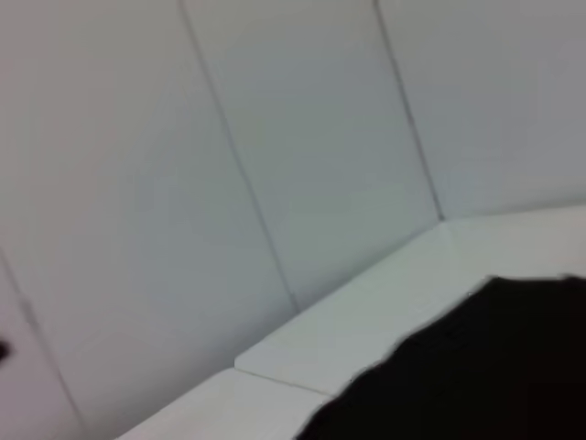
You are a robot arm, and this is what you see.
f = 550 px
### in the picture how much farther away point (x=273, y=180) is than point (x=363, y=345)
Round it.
Roughly 23 centimeters

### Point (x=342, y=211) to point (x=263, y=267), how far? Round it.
Roughly 20 centimeters

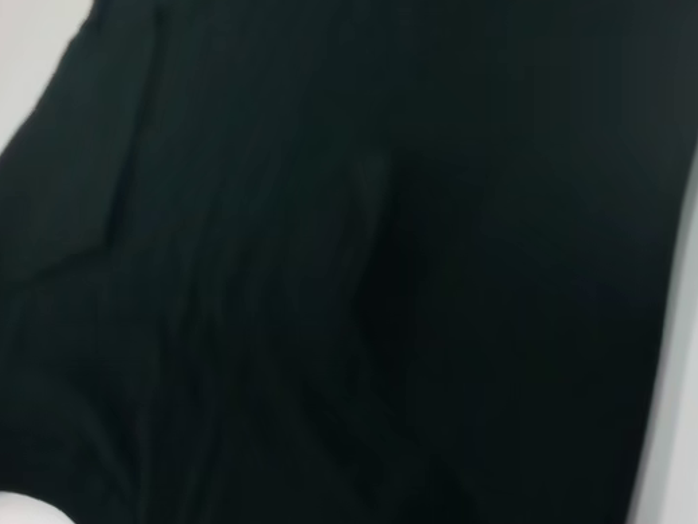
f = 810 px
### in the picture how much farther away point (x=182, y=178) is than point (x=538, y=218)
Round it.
Roughly 15 centimeters

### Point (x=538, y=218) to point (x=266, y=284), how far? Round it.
Roughly 12 centimeters

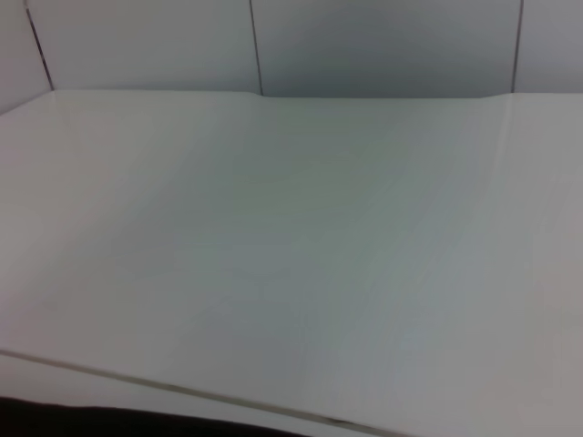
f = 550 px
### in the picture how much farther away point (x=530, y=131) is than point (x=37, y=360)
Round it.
Roughly 27 centimeters

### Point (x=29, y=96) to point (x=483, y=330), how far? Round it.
Roughly 90 centimeters

